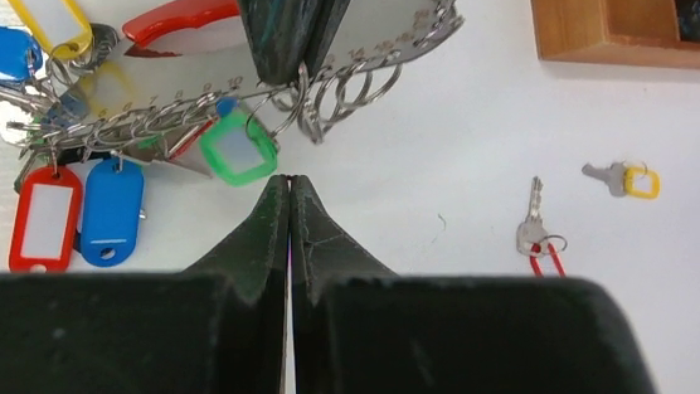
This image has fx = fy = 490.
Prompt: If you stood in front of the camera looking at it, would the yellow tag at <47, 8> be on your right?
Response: yes

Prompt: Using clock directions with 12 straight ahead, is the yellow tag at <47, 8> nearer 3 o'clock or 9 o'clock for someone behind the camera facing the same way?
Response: 9 o'clock

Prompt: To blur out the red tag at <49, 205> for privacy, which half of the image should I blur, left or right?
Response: left

